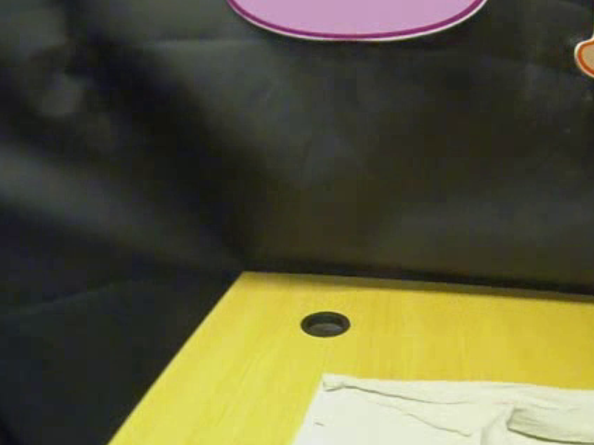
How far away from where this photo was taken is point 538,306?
1.596ft

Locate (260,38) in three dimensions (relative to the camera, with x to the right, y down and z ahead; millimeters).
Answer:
(-40, -220, 432)

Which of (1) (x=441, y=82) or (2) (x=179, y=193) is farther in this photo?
(2) (x=179, y=193)

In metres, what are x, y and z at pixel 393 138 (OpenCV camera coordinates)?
(0.099, -0.105, 0.464)

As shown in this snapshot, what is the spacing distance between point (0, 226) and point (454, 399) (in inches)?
22.20

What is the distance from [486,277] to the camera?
0.523 m

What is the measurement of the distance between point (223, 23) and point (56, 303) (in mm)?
430

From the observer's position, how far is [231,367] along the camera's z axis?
0.390 metres

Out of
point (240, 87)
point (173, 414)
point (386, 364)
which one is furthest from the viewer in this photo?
point (240, 87)

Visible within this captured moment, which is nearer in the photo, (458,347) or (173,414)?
(173,414)

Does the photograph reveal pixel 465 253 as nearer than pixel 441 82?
No

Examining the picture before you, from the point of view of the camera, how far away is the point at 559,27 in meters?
0.379

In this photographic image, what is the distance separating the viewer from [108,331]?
53.4 cm

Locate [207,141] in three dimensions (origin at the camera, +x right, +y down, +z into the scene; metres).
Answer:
(-0.098, -0.105, 0.486)

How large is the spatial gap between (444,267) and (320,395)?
0.875 feet

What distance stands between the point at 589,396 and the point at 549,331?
135 millimetres

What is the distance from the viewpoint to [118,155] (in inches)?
19.44

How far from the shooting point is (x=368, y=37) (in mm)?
418

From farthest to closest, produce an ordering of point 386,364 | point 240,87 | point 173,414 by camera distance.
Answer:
point 240,87
point 386,364
point 173,414

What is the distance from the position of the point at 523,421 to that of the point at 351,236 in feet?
1.015

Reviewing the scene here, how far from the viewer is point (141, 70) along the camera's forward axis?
0.450 metres

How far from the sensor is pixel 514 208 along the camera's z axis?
1.562ft

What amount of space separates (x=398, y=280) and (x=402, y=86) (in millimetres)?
275
